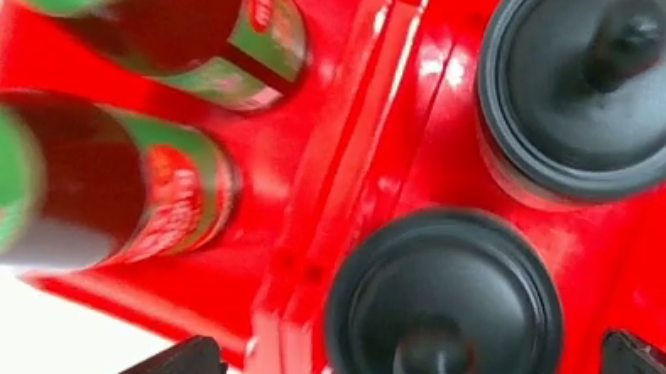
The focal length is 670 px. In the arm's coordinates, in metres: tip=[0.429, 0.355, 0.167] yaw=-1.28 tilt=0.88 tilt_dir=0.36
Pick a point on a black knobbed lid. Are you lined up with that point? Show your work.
Black knobbed lid: pixel (404, 315)
Where the gripper would land if lowered straight down: (409, 346)
Gap right in the picture ≈ -0.003 m
Gap up in the picture ≈ 0.006 m
Picture right, in the arm's axes = (cos(yaw), sin(yaw)) = (cos(-1.28), sin(-1.28)) = (0.287, -0.958)
Picture up, in the arm's axes = (-sin(yaw), cos(yaw)) = (0.958, 0.287)
Move = gap right × picture right + gap up × picture up = -0.003 × (0.287, -0.958) + 0.006 × (0.958, 0.287) = (0.005, 0.005) m
New position = tip + move = (0.429, 0.355) + (0.005, 0.005) = (0.434, 0.360) m
Length of the move = √(0.005² + 0.005²) = 0.007 m
Lined up (within 0.02 m)? 0.007 < 0.02, so yes
